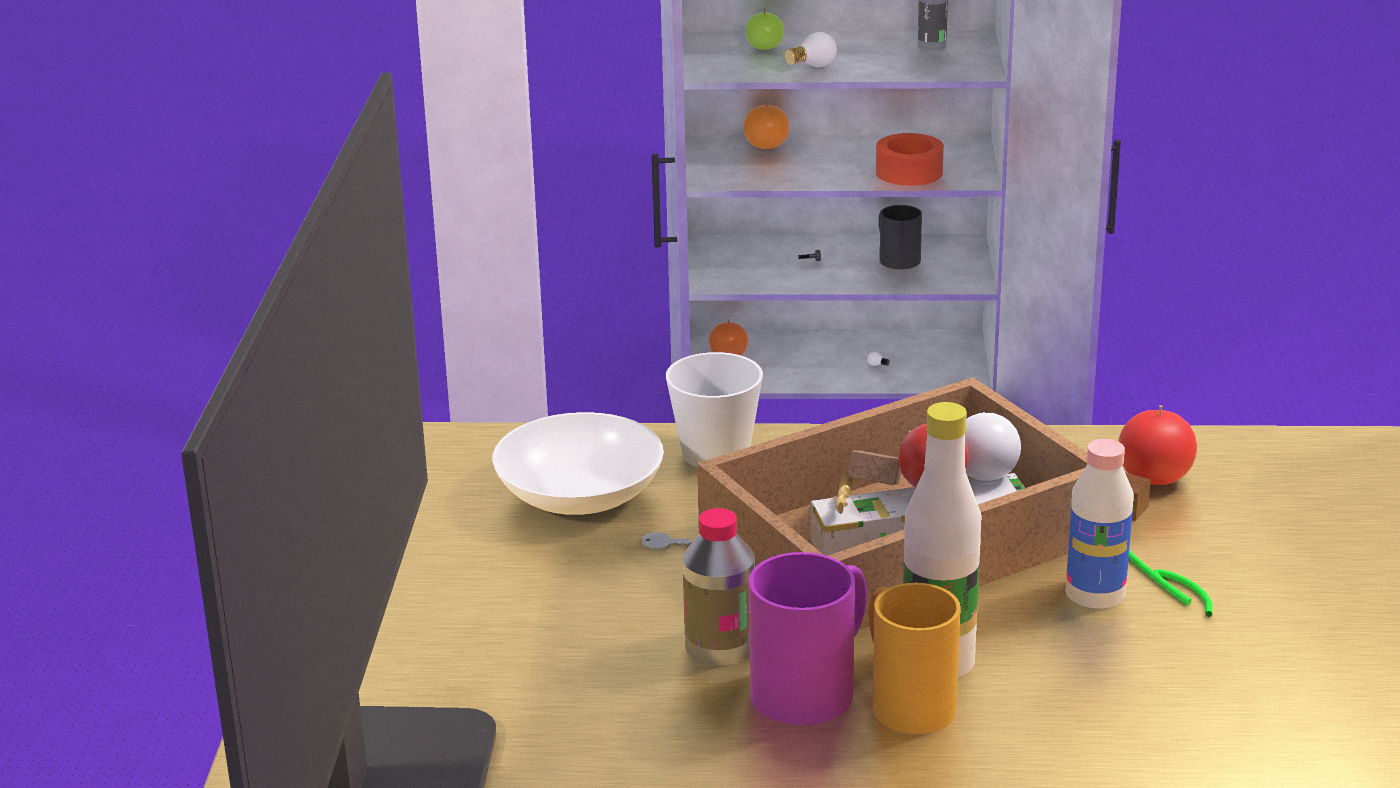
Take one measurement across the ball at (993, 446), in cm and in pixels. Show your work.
Physical span ≈ 5.8 cm
Edge pixels: (993, 413), (993, 479)
Span in pixels = 479 - 413 = 66 px
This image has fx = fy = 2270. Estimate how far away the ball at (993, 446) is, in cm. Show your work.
Depth = focal length * physical span / span in pixels = 2270 * 5.8 / 66 = 199.5 cm
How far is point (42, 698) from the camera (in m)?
3.148
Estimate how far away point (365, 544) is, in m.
1.667
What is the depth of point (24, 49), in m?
5.523
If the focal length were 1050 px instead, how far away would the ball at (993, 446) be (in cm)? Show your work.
Depth = focal length * physical span / span in pixels = 1050 * 5.8 / 66 = 92.3 cm
